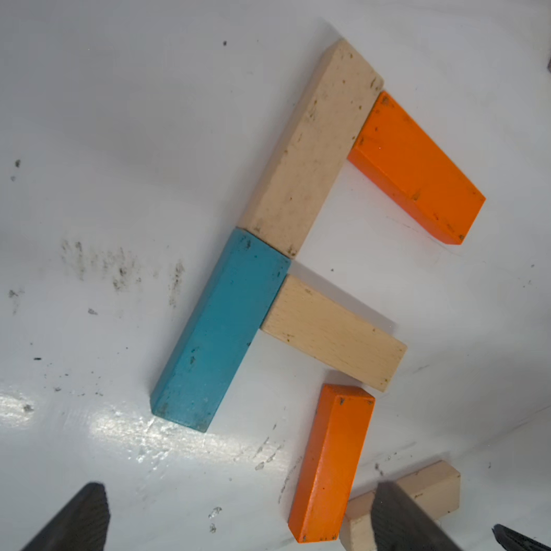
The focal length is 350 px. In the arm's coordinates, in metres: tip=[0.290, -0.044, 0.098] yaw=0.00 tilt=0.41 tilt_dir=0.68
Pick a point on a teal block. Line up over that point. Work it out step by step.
Teal block: at (251, 268)
Spot straight below the gripper: (190, 387)
Gap right in the image ≈ 0.030 m
Gap up in the image ≈ 0.050 m
Image right, in the arm's axes = (cos(yaw), sin(yaw)) = (cos(0.00), sin(0.00)) = (1.000, 0.000)
Image up, in the arm's axes = (-sin(yaw), cos(yaw)) = (0.000, 1.000)
Move = gap right * image right + gap up * image up = 0.030 * (1.000, 0.000) + 0.050 * (0.000, 1.000) = (0.030, 0.050) m
Goal = tip + move = (0.290, -0.044) + (0.030, 0.050) = (0.320, 0.006) m
Distance to move = sqrt(0.030^2 + 0.050^2) = 0.058 m
Lined up to begin with (within 0.02 m)? 0.058 >= 0.02, so no
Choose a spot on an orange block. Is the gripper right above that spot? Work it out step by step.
Orange block: at (394, 153)
Spot straight below the gripper: (190, 387)
Gap right in the image ≈ 0.105 m
Gap up in the image ≈ 0.101 m
Image right, in the arm's axes = (cos(yaw), sin(yaw)) = (cos(0.00), sin(0.00)) = (1.000, 0.000)
Image up, in the arm's axes = (-sin(yaw), cos(yaw)) = (0.000, 1.000)
Move = gap right * image right + gap up * image up = 0.105 * (1.000, 0.000) + 0.101 * (0.000, 1.000) = (0.105, 0.101) m
Goal = tip + move = (0.290, -0.044) + (0.105, 0.101) = (0.395, 0.057) m
Distance to move = sqrt(0.105^2 + 0.101^2) = 0.146 m
Lined up (within 0.02 m)? 0.146 >= 0.02, so no
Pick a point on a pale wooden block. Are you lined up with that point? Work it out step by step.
Pale wooden block: at (307, 320)
Spot straight below the gripper: (190, 387)
Gap right in the image ≈ 0.060 m
Gap up in the image ≈ 0.024 m
Image right, in the arm's axes = (cos(yaw), sin(yaw)) = (cos(0.00), sin(0.00)) = (1.000, 0.000)
Image up, in the arm's axes = (-sin(yaw), cos(yaw)) = (0.000, 1.000)
Move = gap right * image right + gap up * image up = 0.060 * (1.000, 0.000) + 0.024 * (0.000, 1.000) = (0.060, 0.024) m
Goal = tip + move = (0.290, -0.044) + (0.060, 0.024) = (0.350, -0.020) m
Distance to move = sqrt(0.060^2 + 0.024^2) = 0.065 m
Lined up (within 0.02 m)? 0.065 >= 0.02, so no
